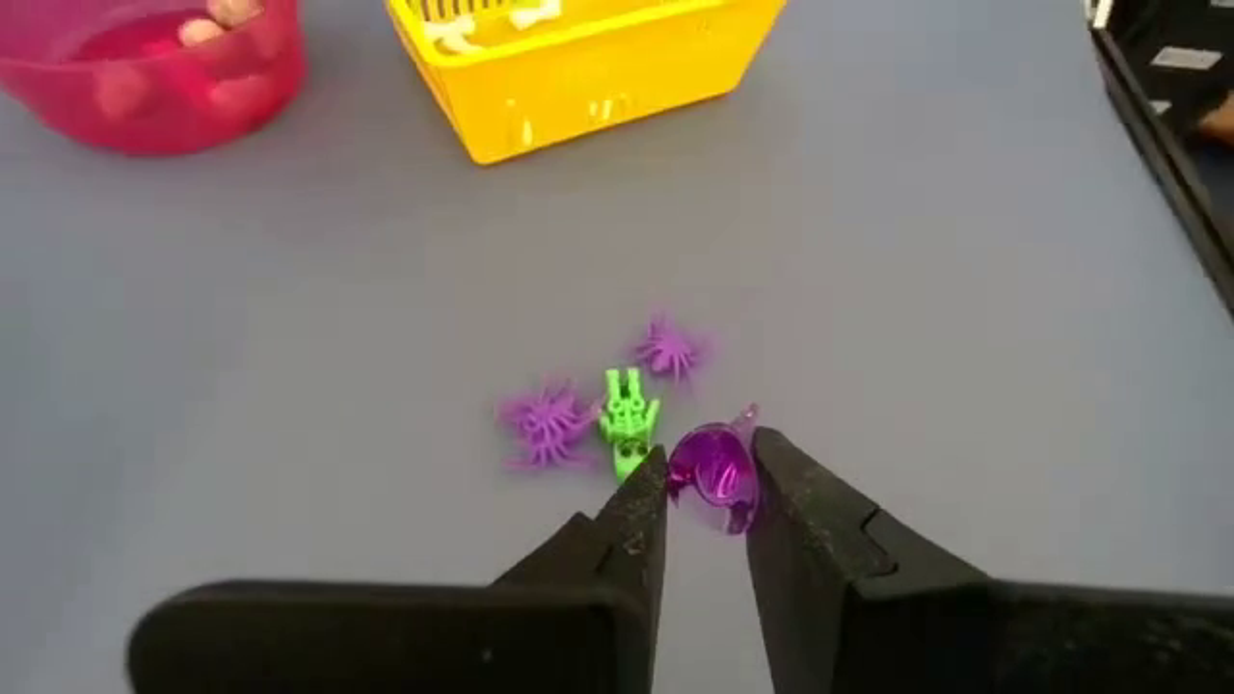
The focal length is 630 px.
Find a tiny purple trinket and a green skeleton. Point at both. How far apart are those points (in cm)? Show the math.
Tiny purple trinket: pixel (546, 417), depth ≈ 18.8 cm
Green skeleton: pixel (627, 417), depth ≈ 18.8 cm
Offset across the image ≈ 2.4 cm
Depth offset = 18.8 − 18.8 = 0.0 cm
Total distance = √(offset across the image² + depth offset²) = √(2.4² + 0.0²) = 2.4 cm
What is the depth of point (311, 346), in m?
0.200
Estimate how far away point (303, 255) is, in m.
0.217
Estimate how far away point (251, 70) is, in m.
0.225
